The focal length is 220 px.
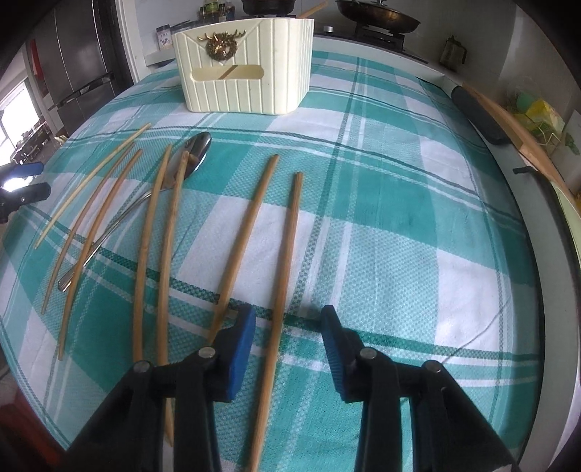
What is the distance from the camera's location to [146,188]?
0.175 meters

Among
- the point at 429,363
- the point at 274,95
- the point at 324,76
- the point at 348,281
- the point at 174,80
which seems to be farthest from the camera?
the point at 174,80

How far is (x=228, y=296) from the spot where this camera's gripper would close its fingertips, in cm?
3.8

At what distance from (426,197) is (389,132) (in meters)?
0.108

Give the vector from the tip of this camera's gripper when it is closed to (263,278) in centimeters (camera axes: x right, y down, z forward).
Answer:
(-1.6, -1.9, 0.8)

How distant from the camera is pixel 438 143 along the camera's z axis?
0.227 m

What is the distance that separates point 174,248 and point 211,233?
0.029 m

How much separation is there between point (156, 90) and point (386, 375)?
56.5cm

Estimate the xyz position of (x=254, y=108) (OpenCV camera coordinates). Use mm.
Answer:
(-39, -173, 228)

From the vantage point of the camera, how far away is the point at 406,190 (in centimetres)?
17.7

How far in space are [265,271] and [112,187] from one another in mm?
197

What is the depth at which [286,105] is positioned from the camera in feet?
0.739

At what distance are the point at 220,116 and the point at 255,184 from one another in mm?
143

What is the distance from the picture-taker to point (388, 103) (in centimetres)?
27.5

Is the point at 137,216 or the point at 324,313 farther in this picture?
the point at 137,216

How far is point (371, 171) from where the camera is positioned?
7.35 inches

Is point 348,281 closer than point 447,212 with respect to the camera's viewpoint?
Yes

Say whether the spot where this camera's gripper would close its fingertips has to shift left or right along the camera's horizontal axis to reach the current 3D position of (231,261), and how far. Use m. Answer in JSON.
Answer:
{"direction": "left", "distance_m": 0.037}

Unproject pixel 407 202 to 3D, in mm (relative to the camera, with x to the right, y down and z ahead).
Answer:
(104, -42, 170)

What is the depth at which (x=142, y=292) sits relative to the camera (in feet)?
0.415

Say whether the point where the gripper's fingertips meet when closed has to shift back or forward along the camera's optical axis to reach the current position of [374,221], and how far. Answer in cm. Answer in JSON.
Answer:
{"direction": "forward", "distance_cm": 3.0}

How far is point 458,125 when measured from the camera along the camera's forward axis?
275 millimetres

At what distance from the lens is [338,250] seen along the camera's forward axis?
0.147 metres

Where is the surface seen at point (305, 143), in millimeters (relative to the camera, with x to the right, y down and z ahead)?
(19, -107, 204)

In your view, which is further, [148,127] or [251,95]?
[148,127]

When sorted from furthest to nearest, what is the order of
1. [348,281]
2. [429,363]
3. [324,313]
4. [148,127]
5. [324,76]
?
[324,76] > [148,127] > [348,281] > [324,313] > [429,363]

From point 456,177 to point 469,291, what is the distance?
0.144 metres
